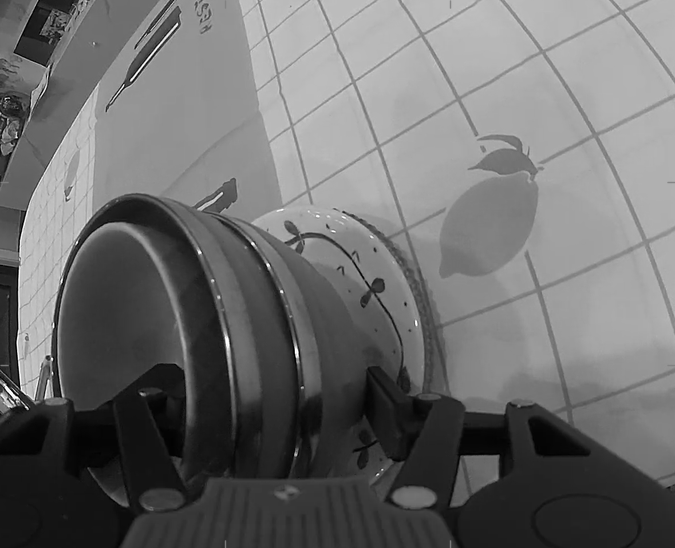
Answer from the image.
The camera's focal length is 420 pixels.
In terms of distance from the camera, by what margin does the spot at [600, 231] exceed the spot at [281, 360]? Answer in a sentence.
The depth gap between the spot at [281, 360] and the farther spot at [600, 231] is 4.1 centimeters.
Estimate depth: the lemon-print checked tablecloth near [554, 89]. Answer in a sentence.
The range from the camera to the lemon-print checked tablecloth near [554, 89] is 16.0 centimeters.
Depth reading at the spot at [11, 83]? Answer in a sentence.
From the lens, the spot at [11, 83] is about 142.4 centimeters away.
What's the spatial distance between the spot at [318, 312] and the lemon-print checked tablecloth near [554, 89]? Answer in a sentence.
The distance of the spot at [318, 312] from the lemon-print checked tablecloth near [554, 89] is about 14.3 centimeters.
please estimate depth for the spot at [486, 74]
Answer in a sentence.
The spot at [486, 74] lies at roughly 18.0 centimeters from the camera.
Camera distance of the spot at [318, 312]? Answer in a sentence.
The spot at [318, 312] has a depth from the camera of 12.3 centimeters.
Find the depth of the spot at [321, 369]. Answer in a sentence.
The z-distance from the camera to the spot at [321, 369] is 11.4 centimeters.
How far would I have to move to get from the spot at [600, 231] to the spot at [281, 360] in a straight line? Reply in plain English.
Straight-line distance, the spot at [600, 231] to the spot at [281, 360]: 13.0 centimeters.
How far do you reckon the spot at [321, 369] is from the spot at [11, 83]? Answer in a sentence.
The actual distance between the spot at [321, 369] and the spot at [11, 83] is close to 219.4 centimeters.
